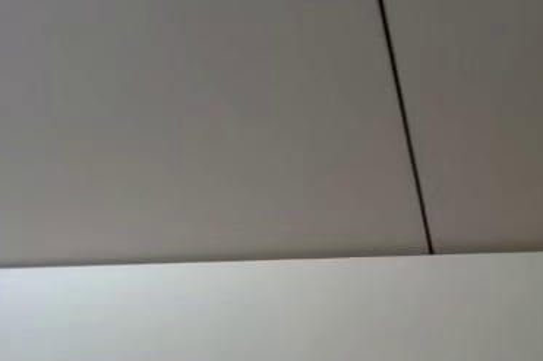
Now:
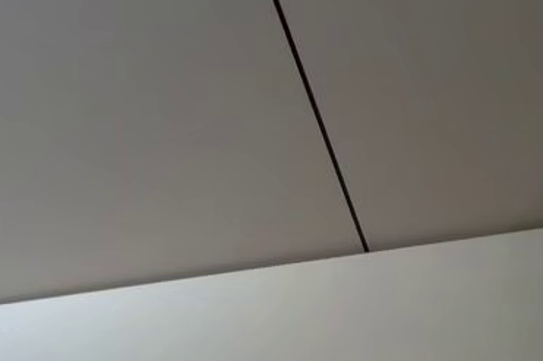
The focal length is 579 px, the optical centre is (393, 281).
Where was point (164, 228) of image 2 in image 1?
[228, 208]
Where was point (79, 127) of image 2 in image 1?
[158, 98]
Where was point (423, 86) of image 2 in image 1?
[518, 92]
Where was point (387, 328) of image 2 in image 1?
[451, 336]
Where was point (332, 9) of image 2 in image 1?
[436, 2]
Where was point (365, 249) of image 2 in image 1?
[430, 250]
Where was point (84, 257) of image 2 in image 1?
[143, 228]
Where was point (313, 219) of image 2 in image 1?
[382, 215]
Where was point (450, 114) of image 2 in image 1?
[541, 123]
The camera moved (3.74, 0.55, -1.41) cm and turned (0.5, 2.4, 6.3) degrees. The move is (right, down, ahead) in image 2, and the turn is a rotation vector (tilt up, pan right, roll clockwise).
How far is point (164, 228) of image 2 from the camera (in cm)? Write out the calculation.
Same point in image 1: (228, 208)
Lens distortion: small
With the camera's turn undone = (228, 208) rotated by (-0.5, -2.4, -6.3) degrees = (195, 232)
Disparity in x = 195 - 164 = 31 px
Pixels from centre = 195 - 393 = -198 px
Depth = (focal length · move right - pixels from centre · move ahead) / disparity = (579 · 3.74 - (-198) · (-1.41)) / 31 = (2165.46 - 279.18) / 31 = 1886.28 / 31 = 60.8 cm
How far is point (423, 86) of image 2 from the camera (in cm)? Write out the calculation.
Same point in image 1: (518, 92)
Lens distortion: small
With the camera's turn undone = (518, 92) rotated by (-0.5, -2.4, -6.3) degrees = (472, 88)
Disparity in x = 472 - 423 = 49 px
Pixels from centre = 472 - 393 = 79 px
Depth = (focal length · move right - pixels from centre · move ahead) / disparity = (579 · 3.74 - 79 · (-1.41)) / 49 = (2165.46 - (-111.39)) / 49 = 2276.85 / 49 = 46.5 cm
